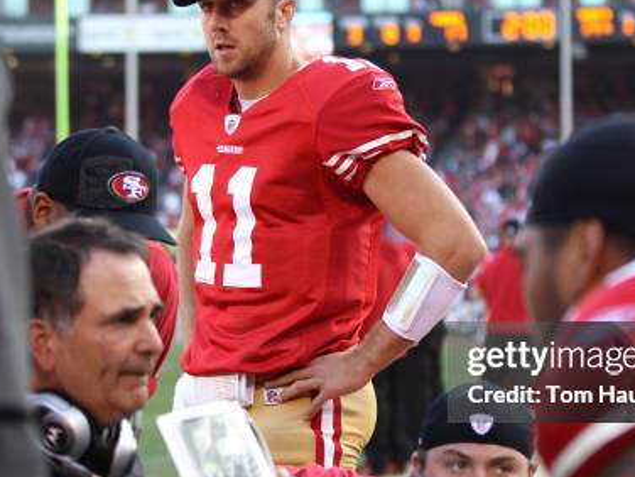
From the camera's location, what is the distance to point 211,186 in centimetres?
436

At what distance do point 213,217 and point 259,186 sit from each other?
0.59ft

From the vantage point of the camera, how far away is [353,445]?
14.6 feet

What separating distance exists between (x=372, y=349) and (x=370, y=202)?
397 millimetres

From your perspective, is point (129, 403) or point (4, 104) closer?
point (4, 104)

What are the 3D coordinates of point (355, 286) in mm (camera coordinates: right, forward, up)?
(99, 4345, -125)

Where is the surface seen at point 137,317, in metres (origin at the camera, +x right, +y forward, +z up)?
(-0.31, 2.94, -0.14)

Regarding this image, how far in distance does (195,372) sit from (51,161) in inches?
26.7

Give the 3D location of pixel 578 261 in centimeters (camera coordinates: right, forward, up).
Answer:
(35, 223, -3)

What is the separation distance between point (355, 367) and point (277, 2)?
100 cm

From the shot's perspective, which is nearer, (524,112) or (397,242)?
(397,242)

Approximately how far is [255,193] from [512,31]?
28.6 meters

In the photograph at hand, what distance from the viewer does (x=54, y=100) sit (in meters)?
38.8

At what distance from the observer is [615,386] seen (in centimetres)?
219

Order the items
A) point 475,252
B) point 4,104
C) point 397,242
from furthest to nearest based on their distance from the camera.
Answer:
point 397,242 → point 475,252 → point 4,104

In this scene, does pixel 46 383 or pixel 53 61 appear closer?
pixel 46 383

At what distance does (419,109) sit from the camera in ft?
121

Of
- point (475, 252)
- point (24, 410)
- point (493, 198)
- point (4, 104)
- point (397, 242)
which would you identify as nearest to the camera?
point (24, 410)

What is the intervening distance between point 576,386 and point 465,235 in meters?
1.98

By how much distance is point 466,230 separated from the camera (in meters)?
4.22

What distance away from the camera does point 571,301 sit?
2297mm

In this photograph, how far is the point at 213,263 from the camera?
4374 millimetres

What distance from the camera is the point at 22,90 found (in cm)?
3892
